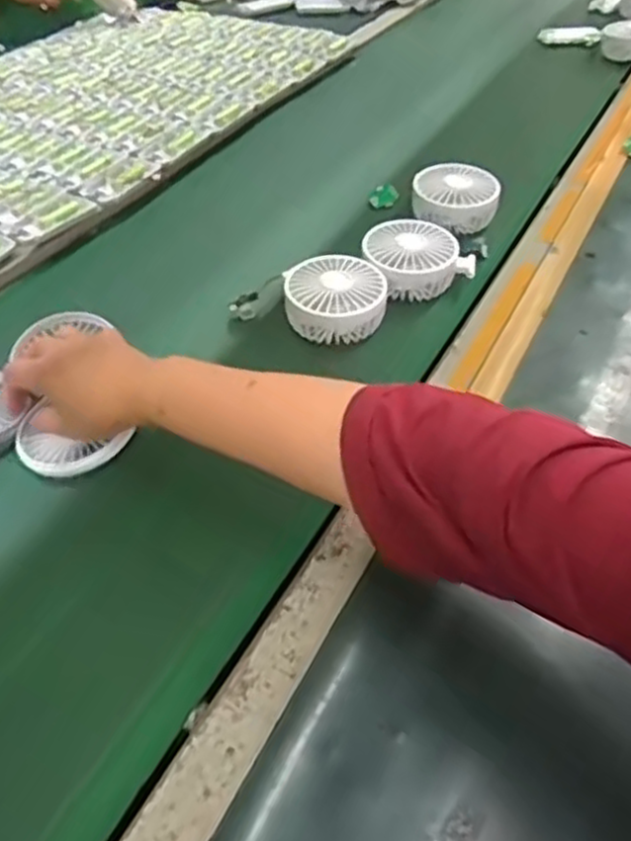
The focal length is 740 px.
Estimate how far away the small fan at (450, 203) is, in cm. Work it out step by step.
Opposite edges: (411, 198), (500, 198)
Actual size ≈ 9.2 cm
Apparent size = 500 - 411 = 89 px
Depth = focal length * actual size / apparent size = 740 * 9.2 / 89 = 76.5 cm
